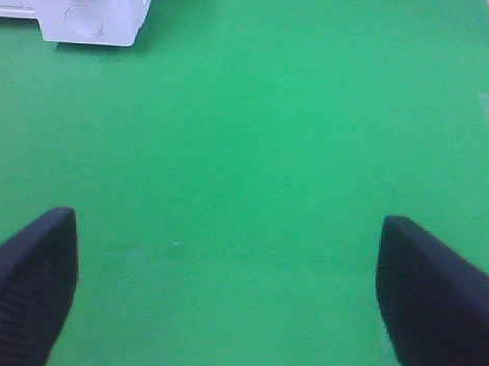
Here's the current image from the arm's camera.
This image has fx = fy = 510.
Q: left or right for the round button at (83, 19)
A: left
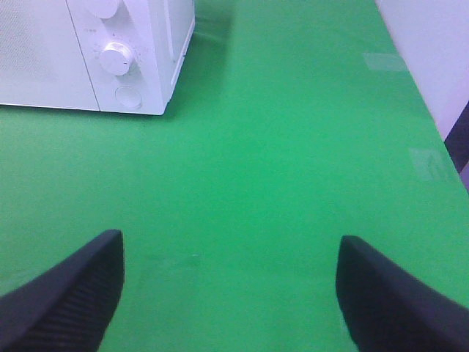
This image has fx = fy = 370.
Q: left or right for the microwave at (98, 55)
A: left
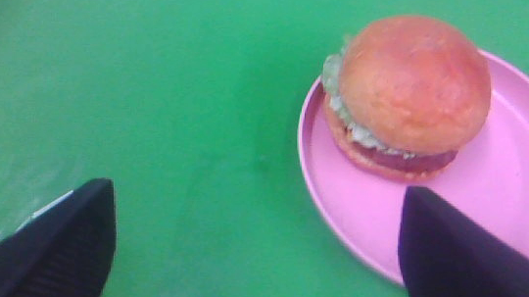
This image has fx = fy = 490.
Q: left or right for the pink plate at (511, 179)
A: right
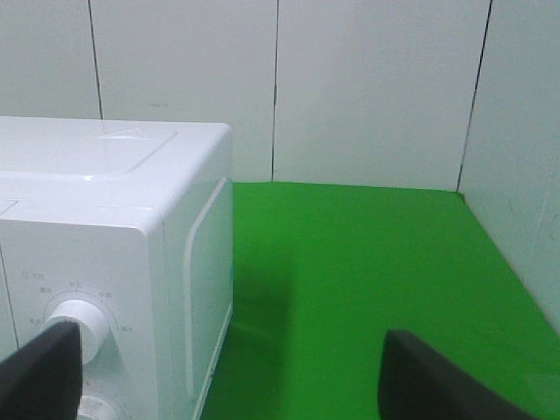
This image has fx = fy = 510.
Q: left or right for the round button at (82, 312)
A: left
